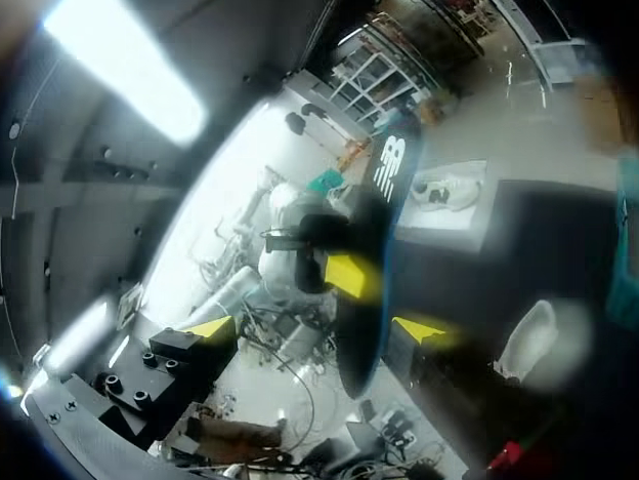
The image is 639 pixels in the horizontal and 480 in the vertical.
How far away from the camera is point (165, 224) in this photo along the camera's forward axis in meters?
3.787

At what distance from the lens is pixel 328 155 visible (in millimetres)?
4566

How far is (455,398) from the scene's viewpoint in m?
0.045

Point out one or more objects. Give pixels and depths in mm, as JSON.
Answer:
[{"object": "insole", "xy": [374, 250], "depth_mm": 160}]

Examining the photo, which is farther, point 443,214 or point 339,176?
point 339,176

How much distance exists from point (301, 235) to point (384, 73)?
416.0 centimetres

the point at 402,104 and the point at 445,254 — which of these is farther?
the point at 402,104

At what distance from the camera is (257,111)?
3.939 m

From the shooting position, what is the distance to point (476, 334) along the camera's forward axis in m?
0.368

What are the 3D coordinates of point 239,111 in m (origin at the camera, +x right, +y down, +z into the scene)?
(-1.704, -2.755, 3.809)

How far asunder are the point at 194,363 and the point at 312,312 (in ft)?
7.815

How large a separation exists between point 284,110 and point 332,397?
5.029m

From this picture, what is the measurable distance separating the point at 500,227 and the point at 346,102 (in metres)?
5.105

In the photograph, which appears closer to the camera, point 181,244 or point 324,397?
point 324,397

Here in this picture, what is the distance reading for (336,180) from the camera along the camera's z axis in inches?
75.29

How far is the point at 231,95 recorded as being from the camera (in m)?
3.656

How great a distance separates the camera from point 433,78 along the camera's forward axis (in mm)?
2324

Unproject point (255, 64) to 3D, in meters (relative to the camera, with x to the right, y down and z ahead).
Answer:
(-1.359, -3.803, 3.375)
